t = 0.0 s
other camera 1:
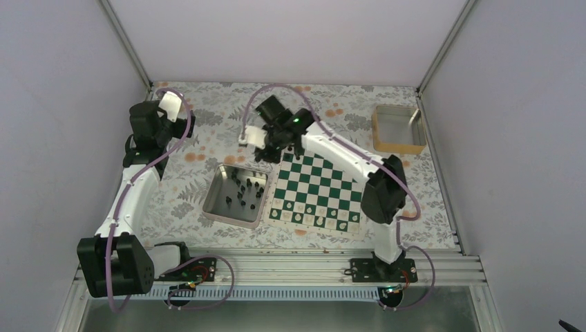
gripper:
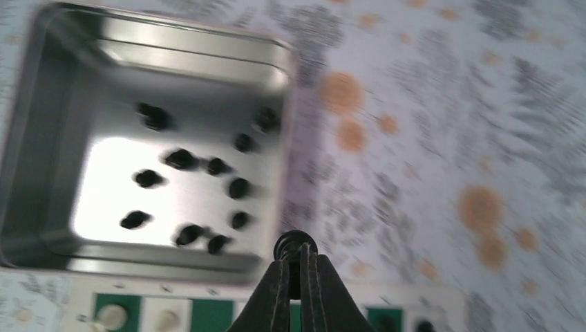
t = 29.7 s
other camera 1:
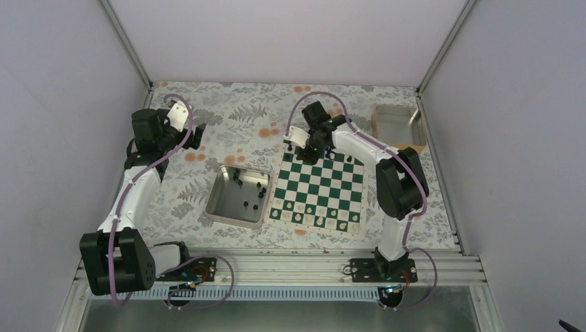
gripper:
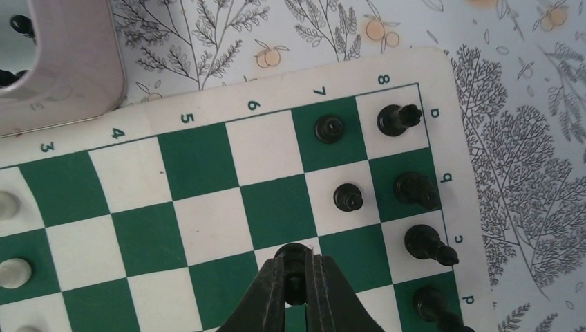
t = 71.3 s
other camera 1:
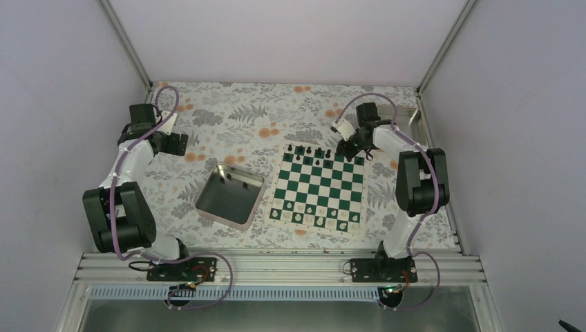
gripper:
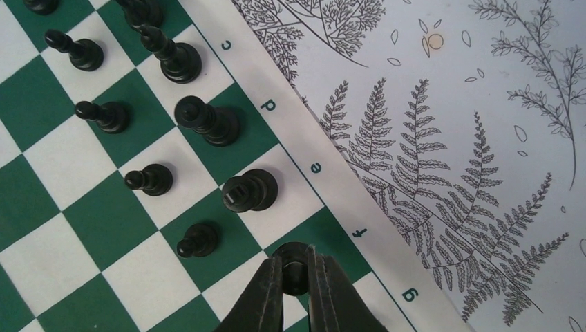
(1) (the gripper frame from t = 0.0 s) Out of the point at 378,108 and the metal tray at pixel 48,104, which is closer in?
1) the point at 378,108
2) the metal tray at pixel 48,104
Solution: 2
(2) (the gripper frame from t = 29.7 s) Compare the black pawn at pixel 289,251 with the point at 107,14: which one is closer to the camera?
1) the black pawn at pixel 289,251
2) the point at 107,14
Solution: 1
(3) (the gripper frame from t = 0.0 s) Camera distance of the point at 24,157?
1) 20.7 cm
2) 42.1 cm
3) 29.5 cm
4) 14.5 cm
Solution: 1
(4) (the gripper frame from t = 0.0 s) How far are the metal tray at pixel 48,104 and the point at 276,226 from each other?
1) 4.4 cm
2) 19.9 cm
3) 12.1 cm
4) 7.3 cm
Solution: 2
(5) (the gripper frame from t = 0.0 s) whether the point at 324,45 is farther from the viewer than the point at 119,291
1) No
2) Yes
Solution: 2
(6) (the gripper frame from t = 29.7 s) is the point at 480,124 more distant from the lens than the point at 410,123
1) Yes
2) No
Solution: 1
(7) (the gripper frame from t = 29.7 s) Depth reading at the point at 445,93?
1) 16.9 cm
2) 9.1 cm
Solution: 1
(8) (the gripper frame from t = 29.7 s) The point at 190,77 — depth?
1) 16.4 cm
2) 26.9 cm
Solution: 1
